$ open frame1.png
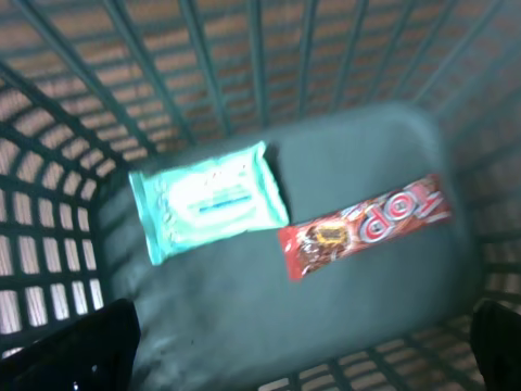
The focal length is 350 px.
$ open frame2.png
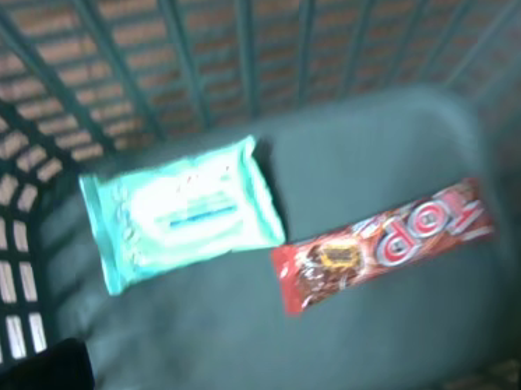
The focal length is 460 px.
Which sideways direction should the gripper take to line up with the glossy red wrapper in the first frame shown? right
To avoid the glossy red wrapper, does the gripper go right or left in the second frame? left
